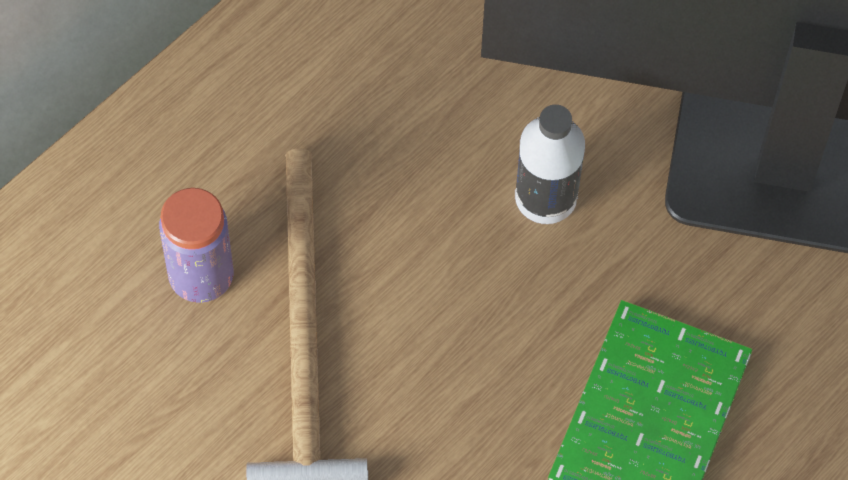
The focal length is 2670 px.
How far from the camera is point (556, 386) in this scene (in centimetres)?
250.2

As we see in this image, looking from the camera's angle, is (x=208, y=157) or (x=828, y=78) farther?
(x=208, y=157)

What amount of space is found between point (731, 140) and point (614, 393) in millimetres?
293

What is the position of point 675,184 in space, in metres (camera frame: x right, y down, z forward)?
(0.243, -0.054, 2.581)

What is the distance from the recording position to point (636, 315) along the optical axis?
99.22 inches

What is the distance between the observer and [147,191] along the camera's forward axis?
2.582 meters

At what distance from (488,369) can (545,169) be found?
0.198 meters

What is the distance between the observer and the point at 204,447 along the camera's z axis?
247.2cm

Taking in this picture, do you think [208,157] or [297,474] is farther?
[208,157]

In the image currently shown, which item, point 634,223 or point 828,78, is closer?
point 828,78

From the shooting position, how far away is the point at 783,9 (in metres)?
2.337

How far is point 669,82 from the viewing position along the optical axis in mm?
2493

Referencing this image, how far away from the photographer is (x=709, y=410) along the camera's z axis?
2.481 m

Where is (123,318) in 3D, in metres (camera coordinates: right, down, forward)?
(-0.284, 0.074, 2.526)

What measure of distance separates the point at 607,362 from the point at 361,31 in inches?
16.91

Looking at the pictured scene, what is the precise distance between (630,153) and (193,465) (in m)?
0.527

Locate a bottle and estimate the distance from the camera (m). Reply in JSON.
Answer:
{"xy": [550, 166], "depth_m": 2.468}

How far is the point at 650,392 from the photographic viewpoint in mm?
2488
